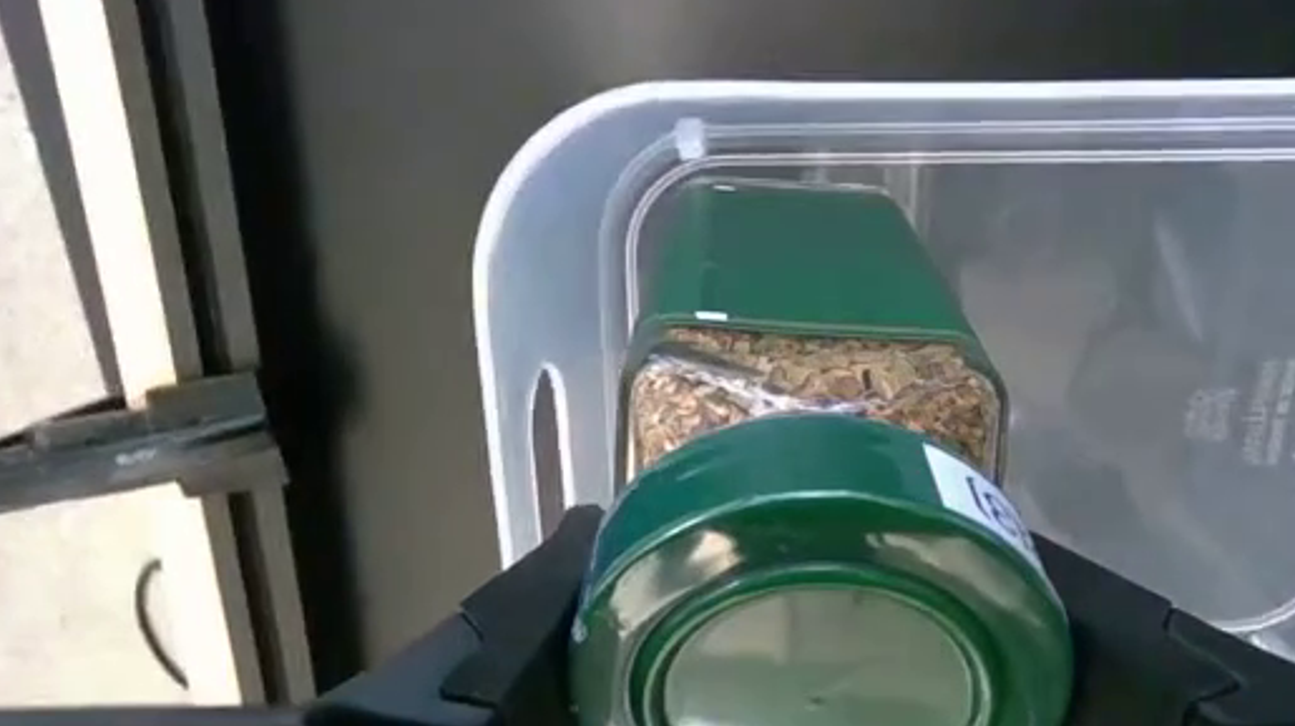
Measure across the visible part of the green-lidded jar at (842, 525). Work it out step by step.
Actual size ≈ 3.8 cm
Opposite edges: (624, 482), (1041, 565)
Size in pixels = √((1041 - 624)² + (565 - 482)²) = 425 px
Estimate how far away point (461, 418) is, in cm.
19.8
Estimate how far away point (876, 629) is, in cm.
6.9
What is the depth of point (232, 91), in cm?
16.7
